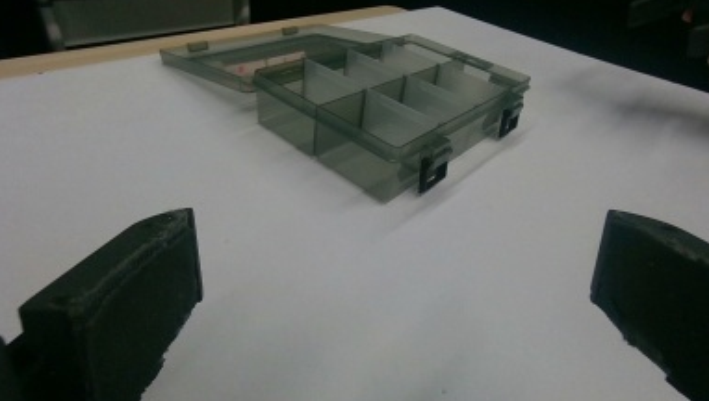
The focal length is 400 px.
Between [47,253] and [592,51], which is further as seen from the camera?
[592,51]

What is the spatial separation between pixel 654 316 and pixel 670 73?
64.0 centimetres

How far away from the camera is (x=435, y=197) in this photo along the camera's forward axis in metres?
0.269

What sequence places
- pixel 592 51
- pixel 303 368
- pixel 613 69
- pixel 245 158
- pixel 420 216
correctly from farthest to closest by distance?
pixel 592 51
pixel 613 69
pixel 245 158
pixel 420 216
pixel 303 368

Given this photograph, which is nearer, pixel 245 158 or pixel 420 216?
pixel 420 216

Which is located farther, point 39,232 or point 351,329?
point 39,232

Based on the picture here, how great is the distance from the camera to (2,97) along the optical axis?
29.9 cm

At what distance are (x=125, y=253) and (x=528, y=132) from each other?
35.9 cm

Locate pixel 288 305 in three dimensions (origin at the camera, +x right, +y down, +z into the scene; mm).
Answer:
(-31, 50, 192)

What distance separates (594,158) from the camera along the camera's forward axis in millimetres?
338

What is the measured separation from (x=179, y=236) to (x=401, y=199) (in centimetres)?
19.7

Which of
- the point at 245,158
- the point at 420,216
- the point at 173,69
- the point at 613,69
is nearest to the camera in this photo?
the point at 420,216

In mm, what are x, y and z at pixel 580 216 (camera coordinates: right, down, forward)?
(155, 11, 273)

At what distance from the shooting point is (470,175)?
295 mm

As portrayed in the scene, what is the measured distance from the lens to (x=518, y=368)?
180 mm

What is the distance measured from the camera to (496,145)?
0.334 meters

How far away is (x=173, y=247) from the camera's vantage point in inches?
2.93

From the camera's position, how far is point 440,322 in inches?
7.66

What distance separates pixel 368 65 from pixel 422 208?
145mm

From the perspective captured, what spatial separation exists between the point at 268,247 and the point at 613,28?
2.087ft

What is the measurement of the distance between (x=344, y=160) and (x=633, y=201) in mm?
218

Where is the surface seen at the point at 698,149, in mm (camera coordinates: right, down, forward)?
(331, -49, 379)

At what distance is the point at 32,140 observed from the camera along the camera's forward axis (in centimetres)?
26.4
